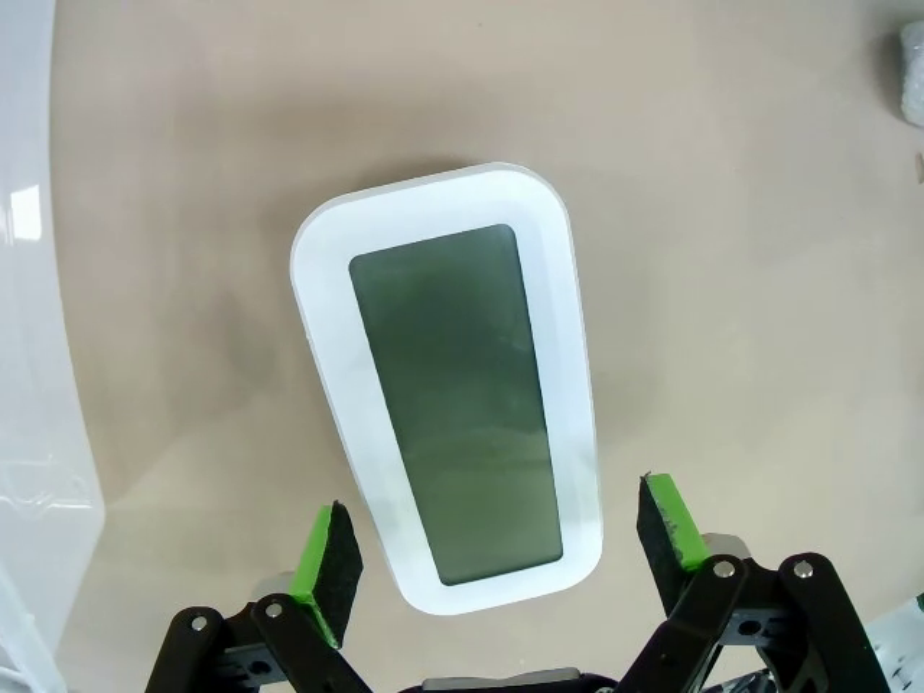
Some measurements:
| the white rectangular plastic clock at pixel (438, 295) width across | 6.8 cm |
